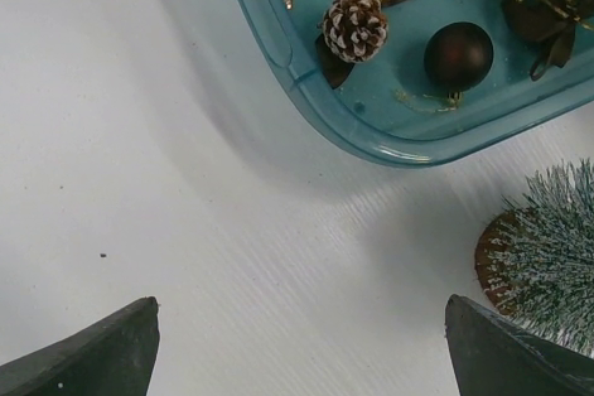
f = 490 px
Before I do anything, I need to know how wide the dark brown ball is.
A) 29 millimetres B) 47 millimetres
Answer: B) 47 millimetres
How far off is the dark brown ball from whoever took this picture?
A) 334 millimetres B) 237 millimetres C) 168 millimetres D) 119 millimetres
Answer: A) 334 millimetres
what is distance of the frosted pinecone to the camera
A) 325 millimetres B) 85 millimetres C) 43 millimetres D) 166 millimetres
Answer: A) 325 millimetres
